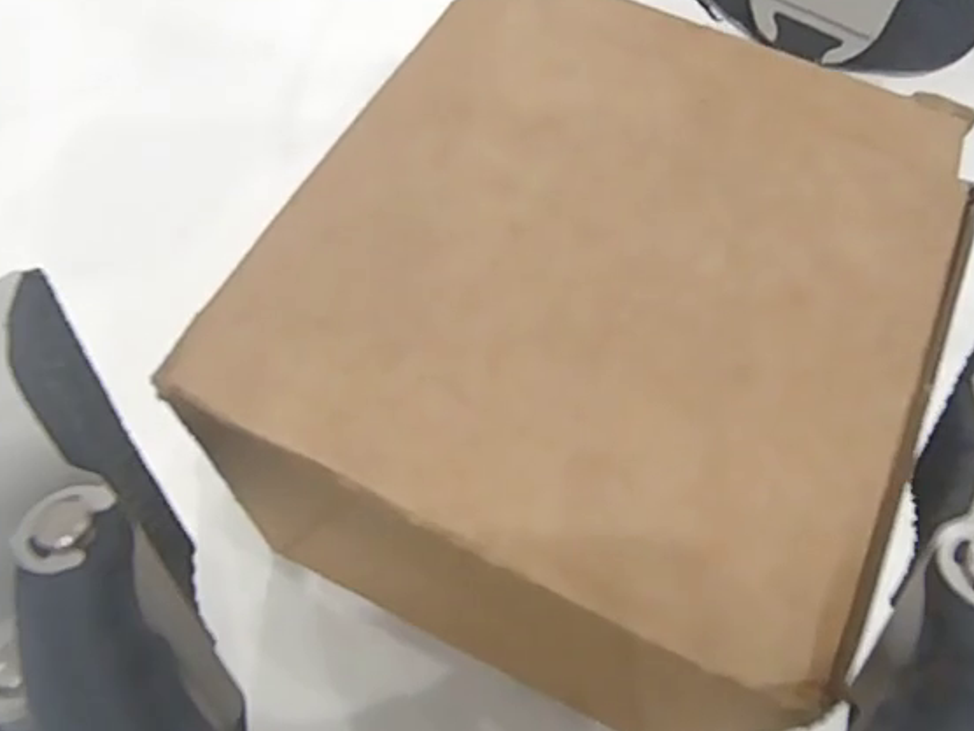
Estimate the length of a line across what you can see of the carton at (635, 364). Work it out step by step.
Physical size ~ 8.3 cm
Opposite edges: (267, 228), (906, 464)
Size in the image = sqrt((906 - 267)**2 + (464 - 228)**2) = 681 px
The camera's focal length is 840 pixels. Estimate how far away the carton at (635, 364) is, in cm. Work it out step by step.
Distance = focal length * physical size / size in the image = 840 * 8.3 / 681 = 10.2 cm
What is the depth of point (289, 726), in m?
0.15
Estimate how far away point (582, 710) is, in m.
0.15
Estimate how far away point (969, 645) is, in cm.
7.4
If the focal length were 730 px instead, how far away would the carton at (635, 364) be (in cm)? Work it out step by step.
Distance = focal length * physical size / size in the image = 730 * 8.3 / 681 = 8.9 cm
